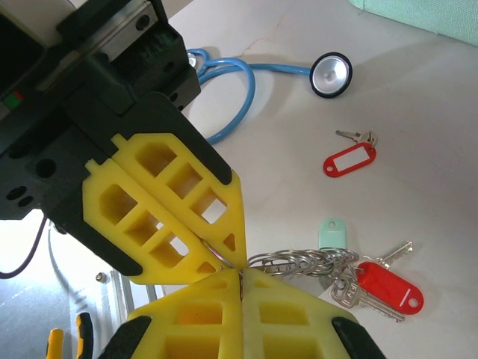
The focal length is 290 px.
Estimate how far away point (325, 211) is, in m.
0.27
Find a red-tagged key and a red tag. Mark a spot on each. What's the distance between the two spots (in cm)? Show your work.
Red-tagged key: at (382, 283), depth ≈ 22.1 cm
Red tag: at (361, 155), depth ≈ 27.0 cm
Gap across the image ≈ 10.1 cm
Depth gap = 27.0 - 22.1 = 4.9 cm
Straight-line distance = √(gap across the image² + depth gap²) = √(10.1² + 4.9²) = 11.2 cm
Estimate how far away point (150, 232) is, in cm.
10.4
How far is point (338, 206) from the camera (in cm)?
26.4
